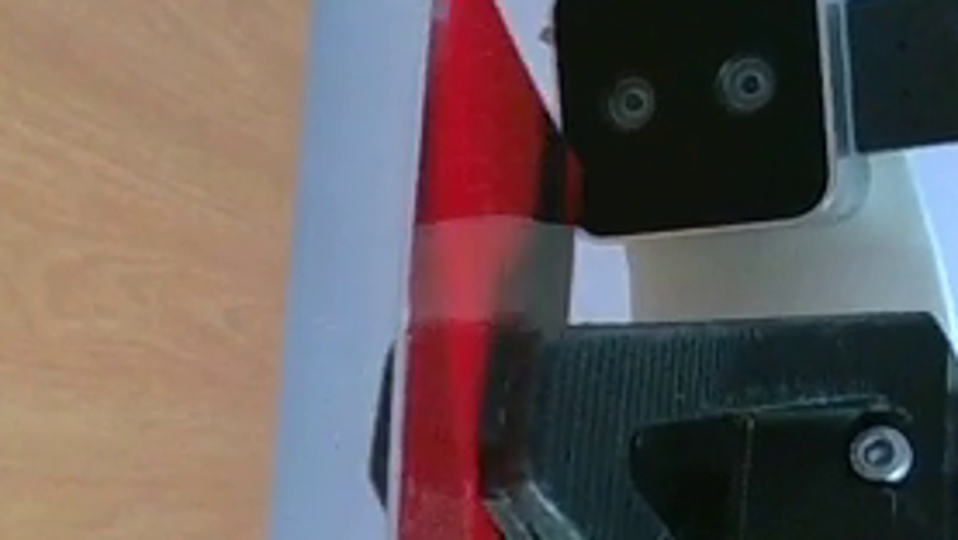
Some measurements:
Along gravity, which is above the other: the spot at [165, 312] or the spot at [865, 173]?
The spot at [865, 173]

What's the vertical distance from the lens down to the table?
34.7 centimeters

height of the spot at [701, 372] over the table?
32.3 centimeters

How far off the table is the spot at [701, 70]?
31.0 centimeters

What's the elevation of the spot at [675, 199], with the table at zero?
30.7 centimeters

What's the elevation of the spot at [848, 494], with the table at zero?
33.5 centimeters

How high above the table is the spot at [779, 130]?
32.2 centimeters

